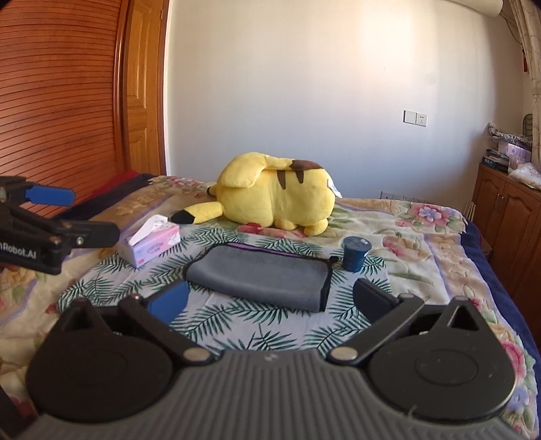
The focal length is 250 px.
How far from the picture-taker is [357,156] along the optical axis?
161.3cm

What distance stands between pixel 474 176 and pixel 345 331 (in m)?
1.754

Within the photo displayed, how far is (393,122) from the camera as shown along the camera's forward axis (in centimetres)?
144.3

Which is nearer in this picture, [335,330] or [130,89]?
[335,330]

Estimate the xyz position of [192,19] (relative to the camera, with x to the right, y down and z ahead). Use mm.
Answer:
(-639, -1630, 1445)

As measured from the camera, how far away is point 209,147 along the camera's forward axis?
74.31 inches

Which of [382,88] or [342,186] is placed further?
[342,186]

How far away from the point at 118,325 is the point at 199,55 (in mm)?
2070

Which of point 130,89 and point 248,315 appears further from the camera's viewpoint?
point 130,89

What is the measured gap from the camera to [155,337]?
0.202 feet

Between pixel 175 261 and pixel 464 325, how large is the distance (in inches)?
23.09

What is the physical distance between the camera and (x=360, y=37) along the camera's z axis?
125.3cm

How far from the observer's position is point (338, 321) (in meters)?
0.420

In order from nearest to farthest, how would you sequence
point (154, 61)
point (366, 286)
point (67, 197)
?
1. point (366, 286)
2. point (67, 197)
3. point (154, 61)

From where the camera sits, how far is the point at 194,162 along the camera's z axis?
6.483 ft

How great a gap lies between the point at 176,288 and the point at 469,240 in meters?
1.008

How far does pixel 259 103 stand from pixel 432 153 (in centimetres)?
127.3

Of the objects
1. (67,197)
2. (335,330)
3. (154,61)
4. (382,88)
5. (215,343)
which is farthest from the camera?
(154,61)

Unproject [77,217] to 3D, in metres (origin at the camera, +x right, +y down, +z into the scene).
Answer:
(-0.659, -0.015, 0.661)

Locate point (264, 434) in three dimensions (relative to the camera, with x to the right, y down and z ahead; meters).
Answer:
(-0.001, 0.038, 0.033)

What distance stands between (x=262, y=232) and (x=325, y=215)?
0.650ft

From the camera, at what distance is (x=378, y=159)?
157.6 centimetres

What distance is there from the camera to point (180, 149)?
77.06 inches
